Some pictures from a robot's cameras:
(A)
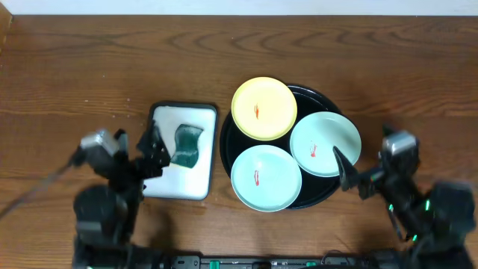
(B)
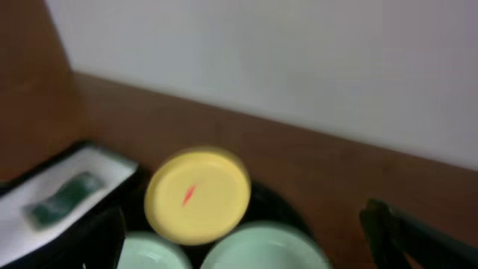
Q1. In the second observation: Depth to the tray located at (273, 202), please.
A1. 452 millimeters

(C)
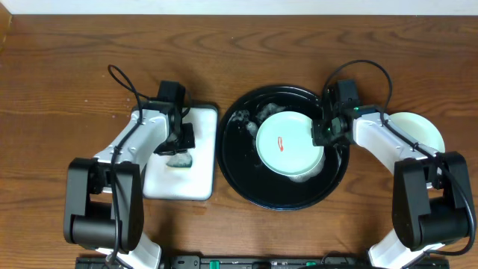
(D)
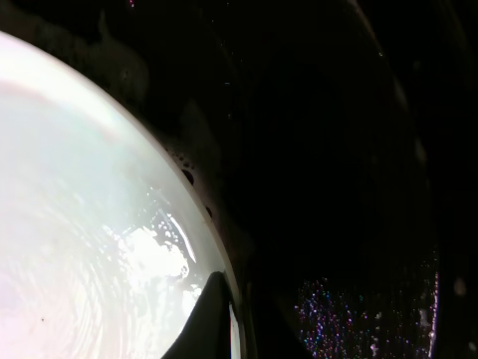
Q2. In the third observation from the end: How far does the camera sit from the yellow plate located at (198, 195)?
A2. 447 millimeters

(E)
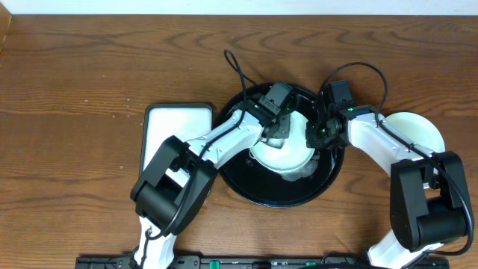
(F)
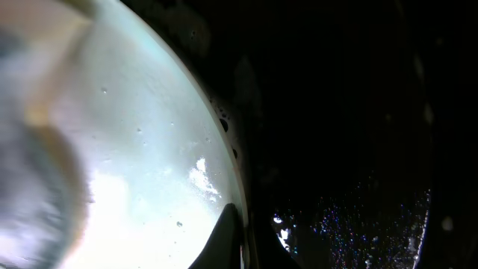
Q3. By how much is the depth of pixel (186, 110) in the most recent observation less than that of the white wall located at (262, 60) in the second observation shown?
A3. 518 millimeters

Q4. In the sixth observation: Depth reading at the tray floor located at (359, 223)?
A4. 94 millimeters

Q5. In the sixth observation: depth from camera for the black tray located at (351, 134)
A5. 87 millimeters

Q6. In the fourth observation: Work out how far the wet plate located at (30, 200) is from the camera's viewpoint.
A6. 108 millimeters

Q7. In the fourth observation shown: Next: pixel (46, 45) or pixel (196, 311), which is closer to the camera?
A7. pixel (196, 311)

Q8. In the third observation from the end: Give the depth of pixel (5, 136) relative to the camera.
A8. 104 millimeters

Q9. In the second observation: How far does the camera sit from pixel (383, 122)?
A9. 582 millimeters

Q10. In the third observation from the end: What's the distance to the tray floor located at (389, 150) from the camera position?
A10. 90 millimeters

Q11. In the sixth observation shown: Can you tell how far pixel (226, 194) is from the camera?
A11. 99 millimeters

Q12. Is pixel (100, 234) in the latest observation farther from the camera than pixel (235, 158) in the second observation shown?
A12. nope

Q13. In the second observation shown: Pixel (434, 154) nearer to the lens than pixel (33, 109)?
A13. yep

